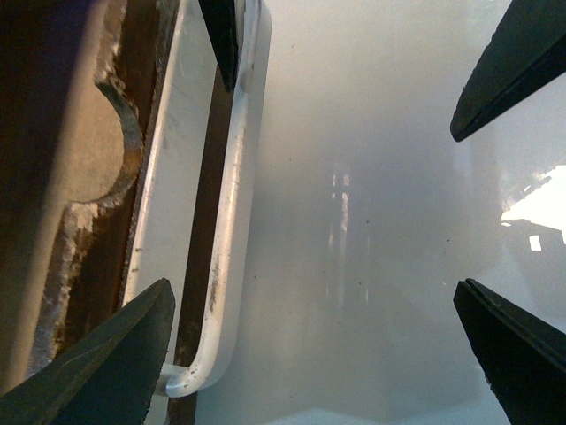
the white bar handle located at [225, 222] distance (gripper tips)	3.5 centimeters
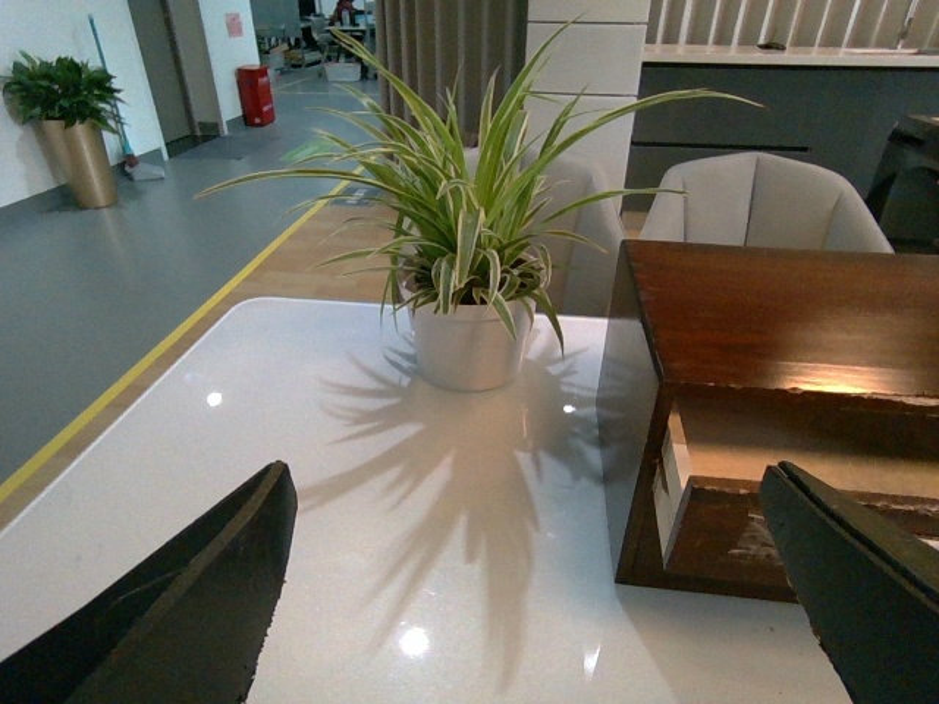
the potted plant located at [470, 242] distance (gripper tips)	42.1 centimeters
